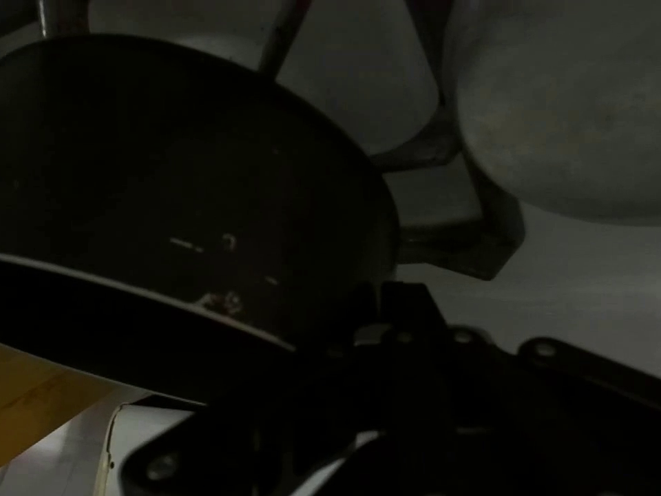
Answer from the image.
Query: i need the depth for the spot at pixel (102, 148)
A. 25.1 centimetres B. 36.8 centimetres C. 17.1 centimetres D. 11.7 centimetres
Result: D. 11.7 centimetres
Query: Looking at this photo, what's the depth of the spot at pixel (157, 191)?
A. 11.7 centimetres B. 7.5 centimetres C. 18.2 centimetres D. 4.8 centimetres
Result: A. 11.7 centimetres
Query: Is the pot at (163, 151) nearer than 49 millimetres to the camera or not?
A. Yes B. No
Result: B. No
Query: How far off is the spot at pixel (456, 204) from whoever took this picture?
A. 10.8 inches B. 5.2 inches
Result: A. 10.8 inches
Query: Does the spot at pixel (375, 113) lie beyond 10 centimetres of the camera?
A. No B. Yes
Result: B. Yes
